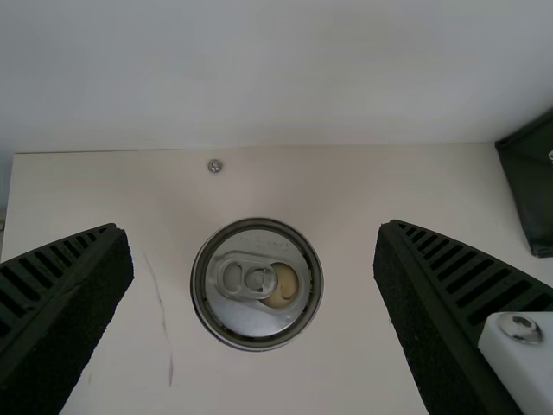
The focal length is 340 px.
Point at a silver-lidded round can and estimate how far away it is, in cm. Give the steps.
Pixel: (256, 281)
Opposite edges: (209, 331), (303, 237)
Apparent span = √((303 - 209)² + (331 - 237)²) = 133 px
Physical span ≈ 5.5 cm
Depth = focal length · physical span / apparent span = 340 · 5.5 / 133 = 14.1 cm
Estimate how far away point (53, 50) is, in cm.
18.7
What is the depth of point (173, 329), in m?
0.265
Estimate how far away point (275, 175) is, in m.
0.319
